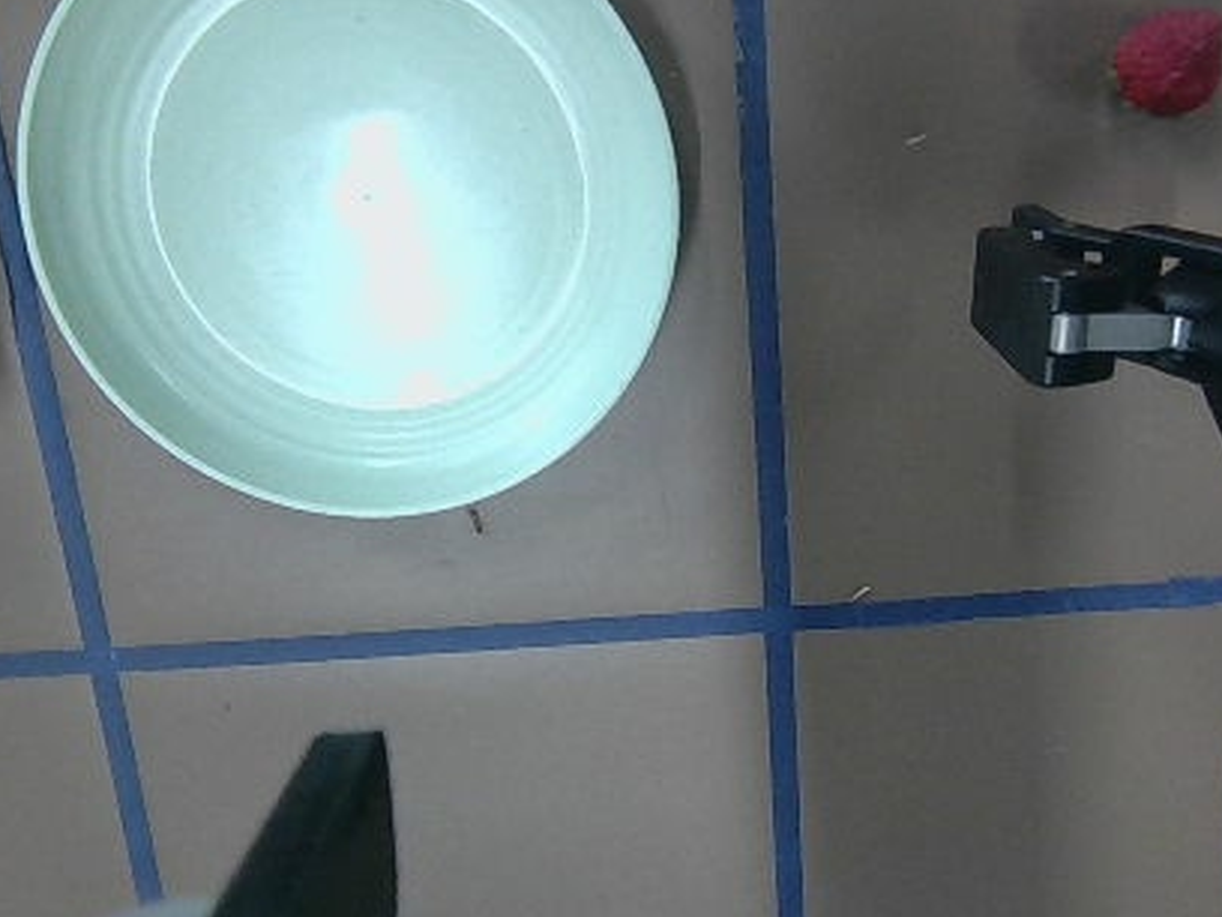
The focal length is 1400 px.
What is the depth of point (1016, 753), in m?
0.509
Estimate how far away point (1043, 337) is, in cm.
31.8
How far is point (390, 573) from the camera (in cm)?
48.3
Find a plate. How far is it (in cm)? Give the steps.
Location: (348, 178)
Edge pixels: (19, 185), (675, 185)
Apparent size = 675 - 19 = 656 px
True size ≈ 19.5 cm
Distance from the camera = focal length × true size / apparent size = 1400 × 19.5 / 656 = 41.6 cm
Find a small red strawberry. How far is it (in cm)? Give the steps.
Location: (1169, 61)
Edge pixels: (1112, 62), (1220, 62)
Apparent size = 1220 - 1112 = 108 px
True size ≈ 3.1 cm
Distance from the camera = focal length × true size / apparent size = 1400 × 3.1 / 108 = 40.2 cm
